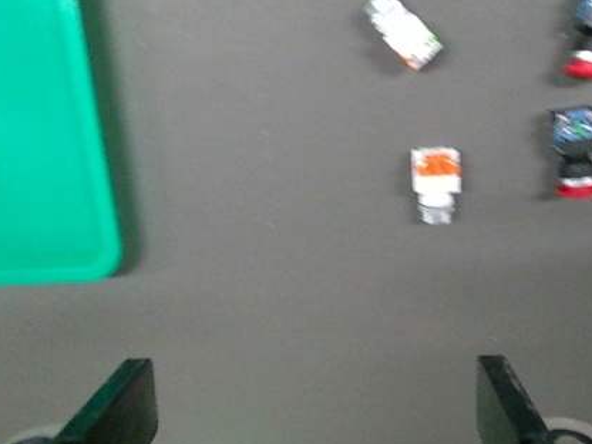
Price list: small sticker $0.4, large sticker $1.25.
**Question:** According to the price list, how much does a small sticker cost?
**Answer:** $0.4

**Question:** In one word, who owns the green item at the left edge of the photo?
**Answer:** Unknown

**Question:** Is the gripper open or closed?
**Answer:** The gripper is open, with its two fingers spread wide apart.

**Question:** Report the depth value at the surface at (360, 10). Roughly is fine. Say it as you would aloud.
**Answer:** Forty-five centimetres

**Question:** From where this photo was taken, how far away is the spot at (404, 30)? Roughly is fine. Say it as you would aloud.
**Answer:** Forty-two centimetres

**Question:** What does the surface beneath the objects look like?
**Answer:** It is a plain, smooth grey surface.

